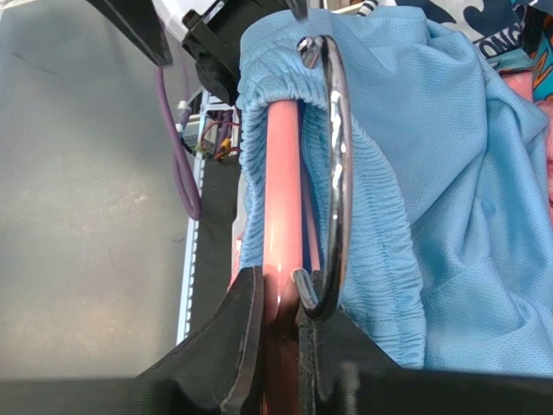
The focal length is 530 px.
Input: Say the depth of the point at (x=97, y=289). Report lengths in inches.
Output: 20.1in
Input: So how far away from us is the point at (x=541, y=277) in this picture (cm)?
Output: 28.4cm
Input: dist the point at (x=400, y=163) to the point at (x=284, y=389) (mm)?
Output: 211mm
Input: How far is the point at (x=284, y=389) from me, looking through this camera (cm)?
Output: 11.2cm
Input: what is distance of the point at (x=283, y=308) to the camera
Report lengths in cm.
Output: 12.7cm
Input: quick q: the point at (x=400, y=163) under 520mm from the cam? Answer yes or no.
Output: Yes
